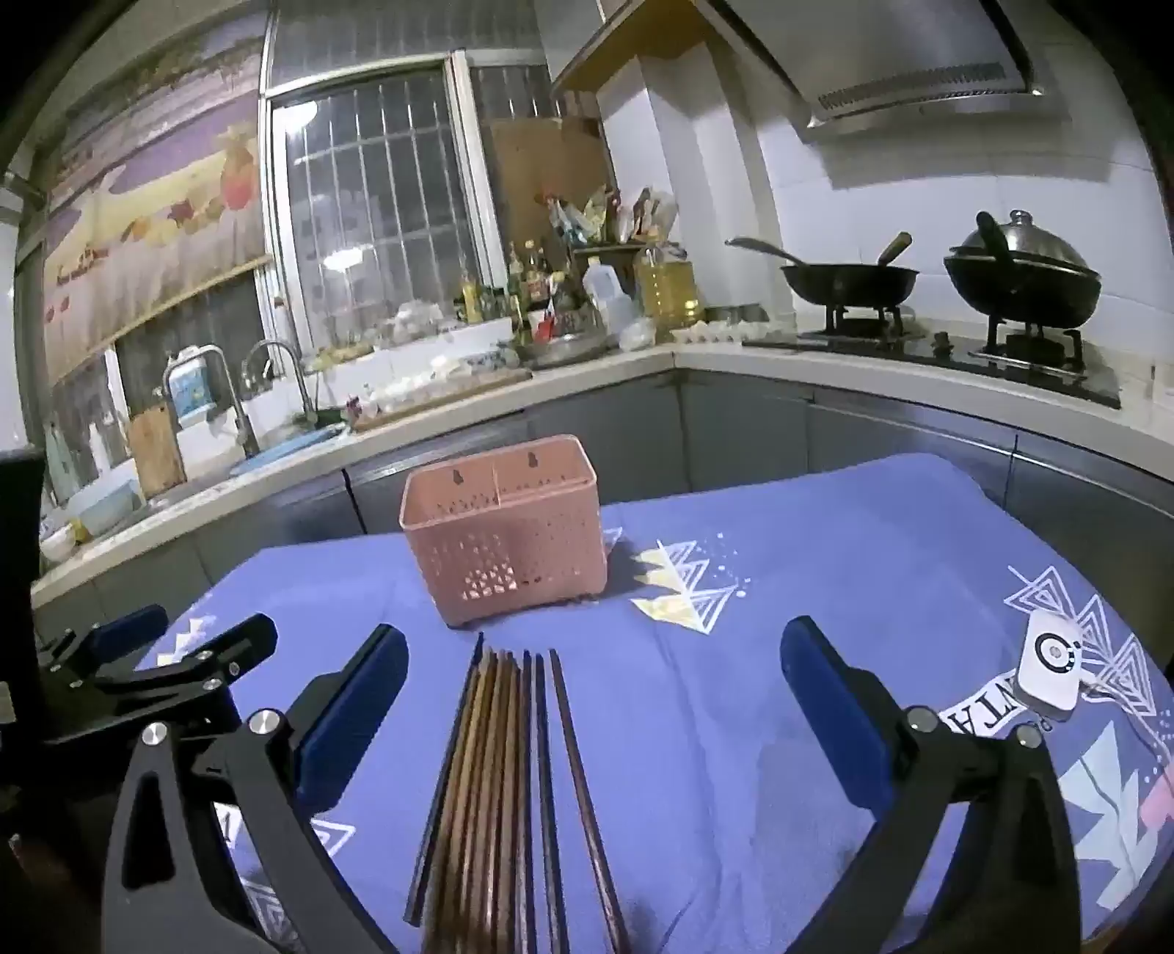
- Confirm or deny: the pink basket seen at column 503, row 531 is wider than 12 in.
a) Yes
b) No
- b
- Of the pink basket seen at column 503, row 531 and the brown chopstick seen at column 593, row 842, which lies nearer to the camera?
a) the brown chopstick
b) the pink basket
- a
